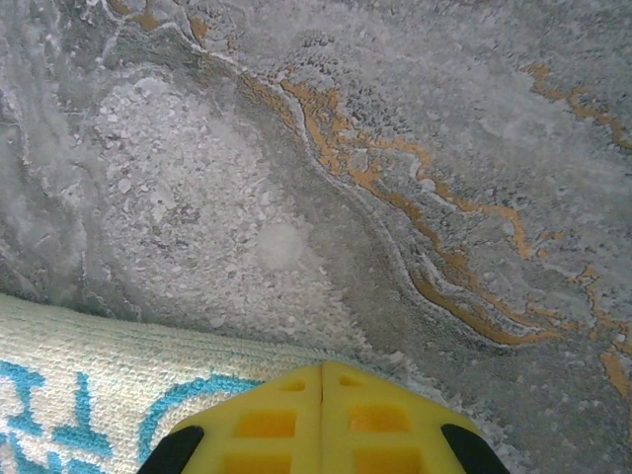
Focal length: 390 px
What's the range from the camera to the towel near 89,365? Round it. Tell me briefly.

Looks like 10 centimetres.

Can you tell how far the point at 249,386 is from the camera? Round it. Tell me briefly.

Looks like 9 centimetres.

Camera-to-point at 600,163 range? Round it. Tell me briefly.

8 centimetres from the camera.

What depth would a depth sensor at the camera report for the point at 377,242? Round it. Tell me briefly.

Roughly 9 centimetres.

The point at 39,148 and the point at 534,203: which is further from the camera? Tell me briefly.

The point at 39,148.

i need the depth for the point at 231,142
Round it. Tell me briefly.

I'd estimate 10 centimetres.

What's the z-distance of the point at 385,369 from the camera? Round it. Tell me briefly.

Roughly 9 centimetres from the viewpoint.

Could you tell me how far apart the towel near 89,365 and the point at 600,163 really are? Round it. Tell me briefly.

That's roughly 13 centimetres.

